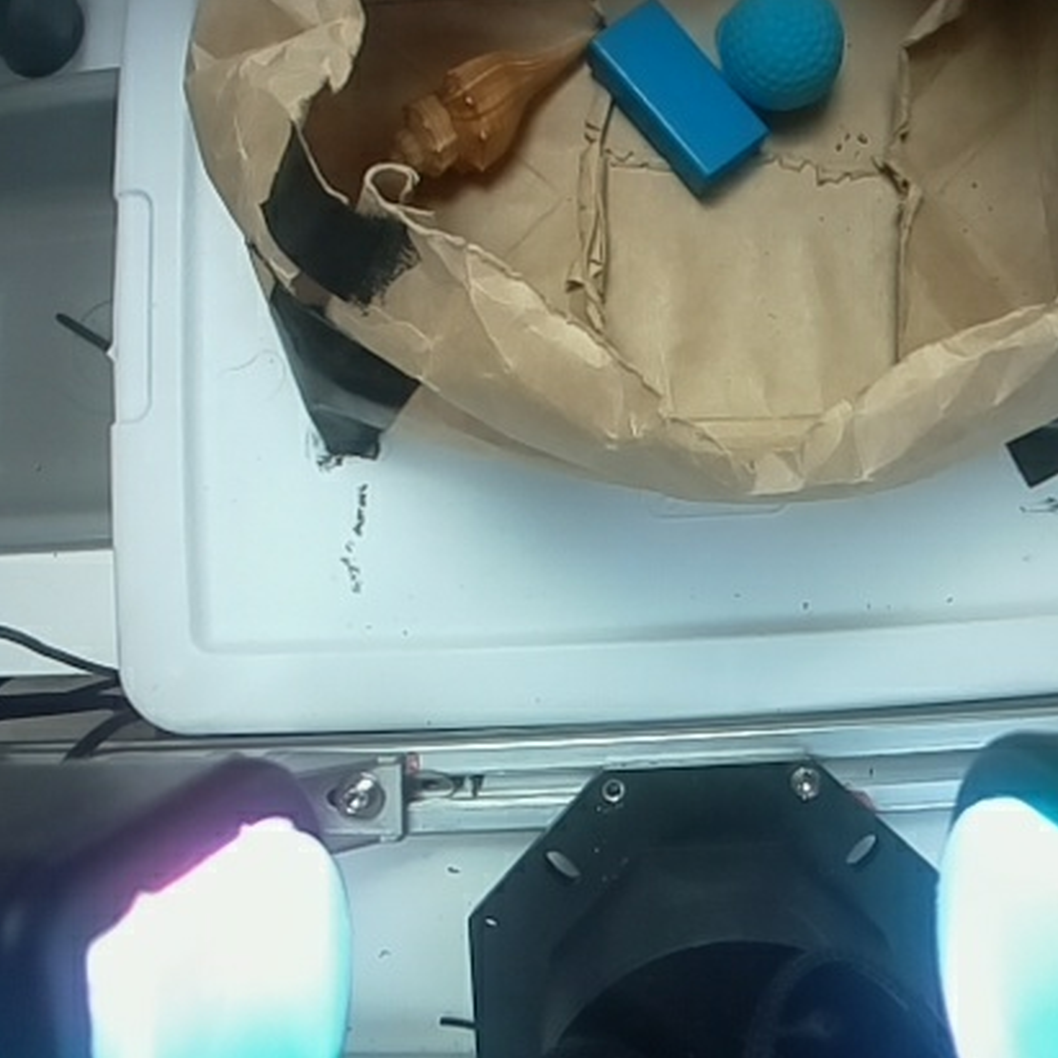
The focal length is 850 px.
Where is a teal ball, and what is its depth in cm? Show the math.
Location: (778, 45)
Edge pixels: (716, 47), (843, 47)
Size in pixels = 843 - 716 = 127 px
Physical size ~ 4.0 cm
Depth = focal length * physical size / size in pixels = 850 * 4.0 / 127 = 26.8 cm
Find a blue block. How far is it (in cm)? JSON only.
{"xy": [675, 93], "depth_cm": 27.4}
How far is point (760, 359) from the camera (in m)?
0.28
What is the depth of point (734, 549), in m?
0.28
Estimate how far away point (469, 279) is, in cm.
16.3
